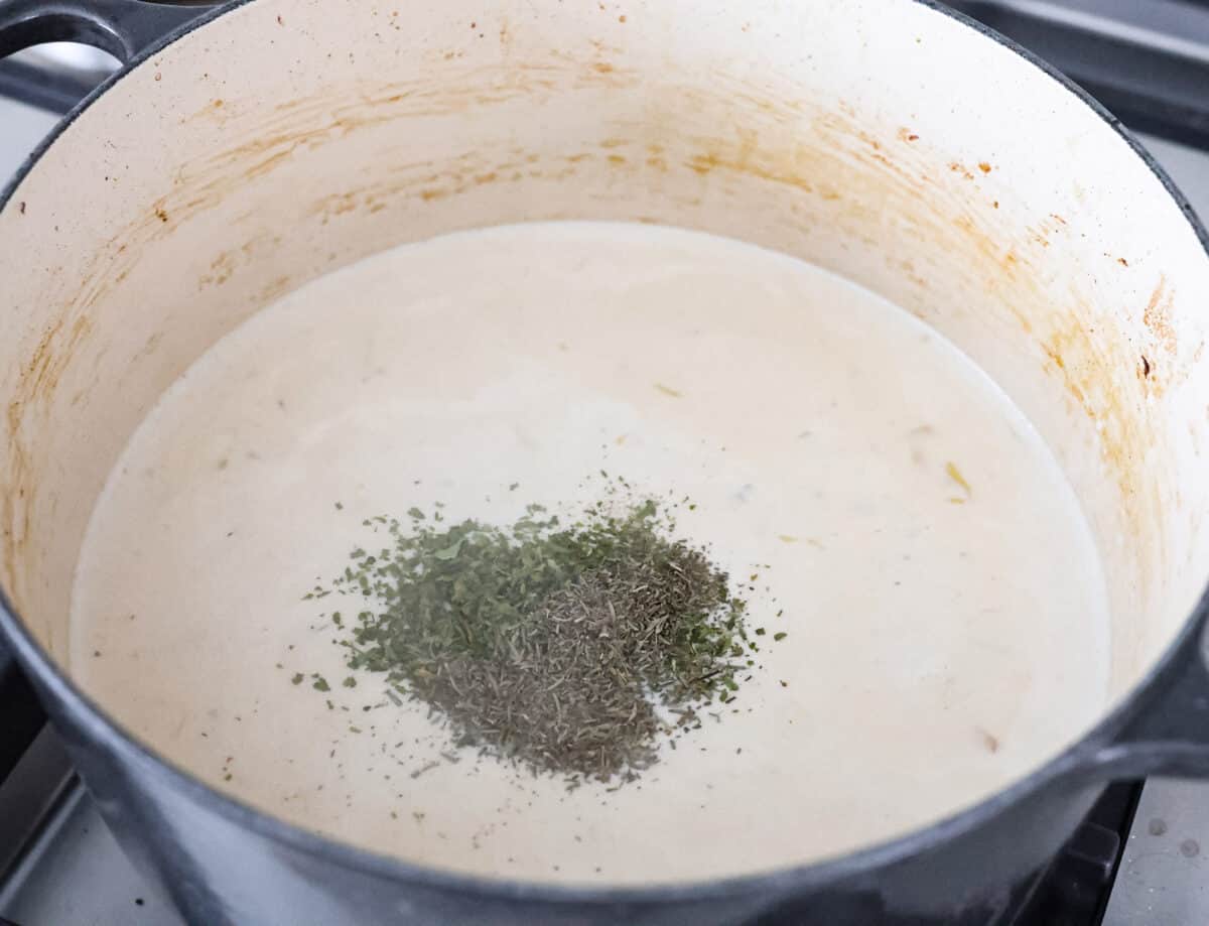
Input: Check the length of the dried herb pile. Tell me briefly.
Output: close to 3.5 in
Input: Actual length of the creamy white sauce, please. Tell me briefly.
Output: Roughly 8.8 in.
